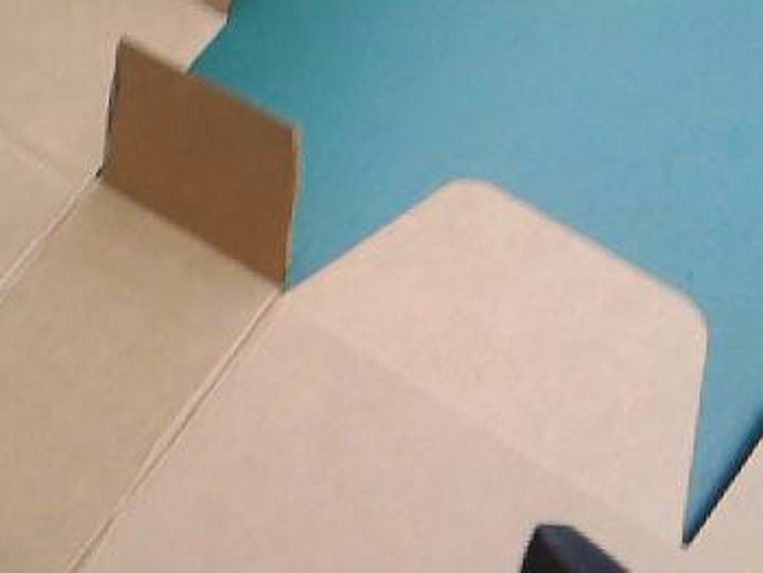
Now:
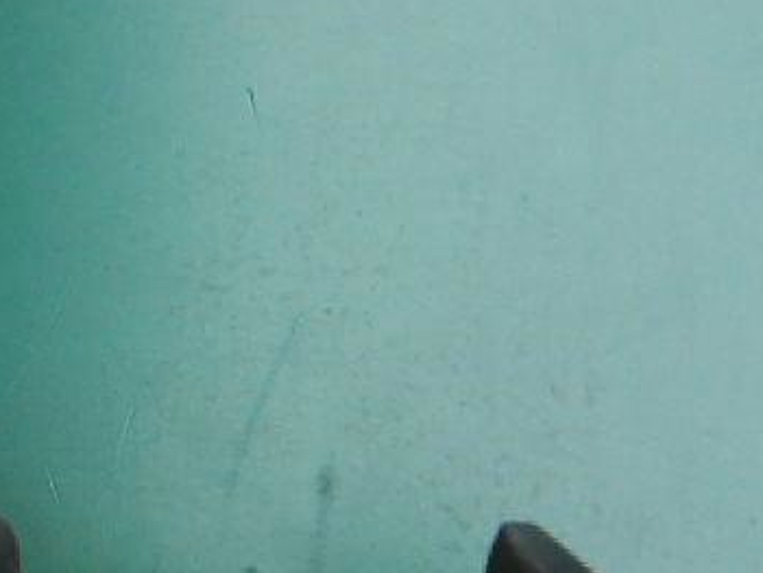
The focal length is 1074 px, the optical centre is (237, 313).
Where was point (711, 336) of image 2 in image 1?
out of view
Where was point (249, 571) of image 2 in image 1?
out of view
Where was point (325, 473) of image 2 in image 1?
out of view
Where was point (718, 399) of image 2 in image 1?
out of view
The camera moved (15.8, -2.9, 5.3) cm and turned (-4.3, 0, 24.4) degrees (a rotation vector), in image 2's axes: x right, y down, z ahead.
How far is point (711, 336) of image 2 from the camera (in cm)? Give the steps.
In image 1: out of view, so can't triangulate
Estimated depth ≈ 35.7 cm
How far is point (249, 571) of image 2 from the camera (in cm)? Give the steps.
In image 1: out of view, so can't triangulate
Estimated depth ≈ 35.7 cm
